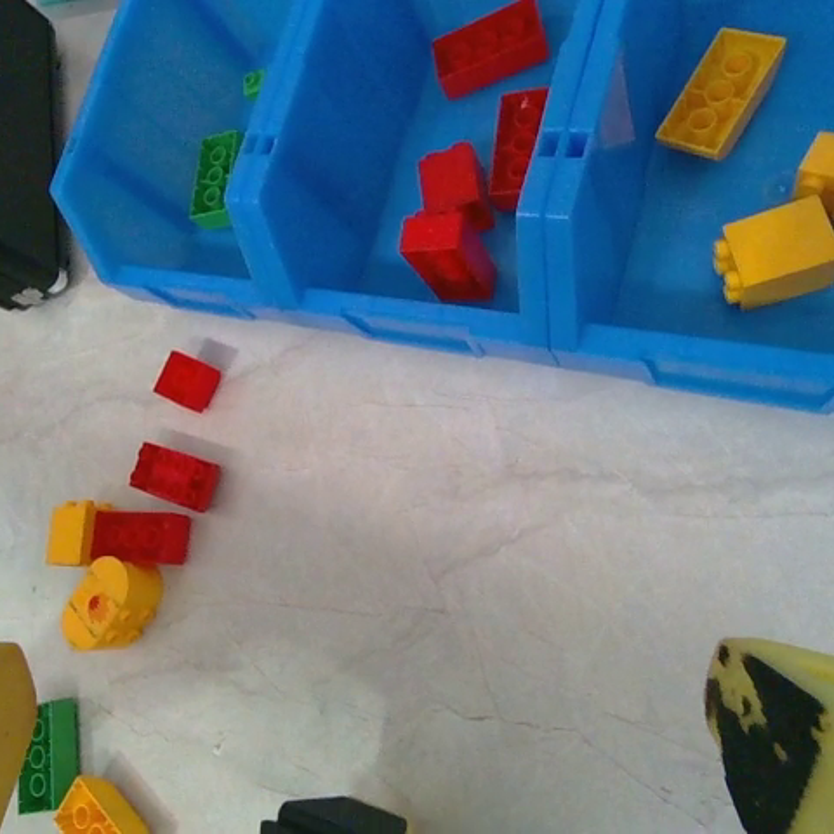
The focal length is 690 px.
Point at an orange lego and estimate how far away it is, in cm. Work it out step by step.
Position in the image: (112, 607)
Endpoints: (91, 648), (132, 565)
Apparent size = sqrt((132 - 91)**2 + (648 - 565)**2) = 93 px
Physical size ~ 5.6 cm
Depth = focal length * physical size / apparent size = 690 * 5.6 / 93 = 41.5 cm
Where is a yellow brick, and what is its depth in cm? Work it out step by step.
Position in the image: (775, 256)
Endpoints: (762, 212), (792, 297)
Apparent size = sqrt((792 - 762)**2 + (297 - 212)**2) = 90 px
Physical size ~ 4.2 cm
Depth = focal length * physical size / apparent size = 690 * 4.2 / 90 = 32.2 cm
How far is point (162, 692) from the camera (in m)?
0.424
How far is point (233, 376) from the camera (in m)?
0.458
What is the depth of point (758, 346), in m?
0.270
